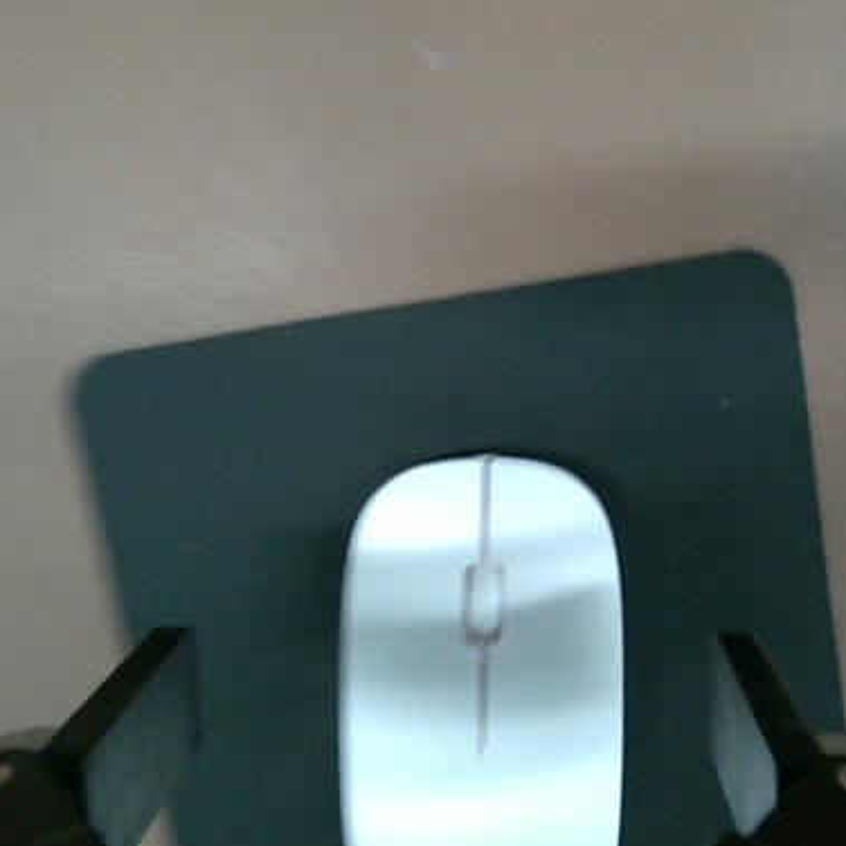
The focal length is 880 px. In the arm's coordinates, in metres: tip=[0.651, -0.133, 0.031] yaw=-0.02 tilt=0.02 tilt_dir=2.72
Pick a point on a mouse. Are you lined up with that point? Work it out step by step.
Mouse: at (480, 694)
Spot straight below the gripper: (457, 663)
Error right in the picture ≈ 0.005 m
Error up in the picture ≈ -0.006 m
Picture right, in the arm's axes = (cos(yaw), sin(yaw)) = (cos(-0.02), sin(-0.02)) = (1.000, -0.020)
Picture up, in the arm's axes = (-sin(yaw), cos(yaw)) = (0.020, 1.000)
Move = error right × picture right + error up × picture up = 0.005 × (1.000, -0.020) + (-0.006) × (0.020, 1.000) = (0.005, -0.006) m
New position = tip + move = (0.651, -0.133) + (0.005, -0.006) = (0.656, -0.139) m
Length of the move = √(0.005² + (-0.006)²) = 0.008 m
Lined up (within 0.02 m)? 0.008 < 0.02, so yes
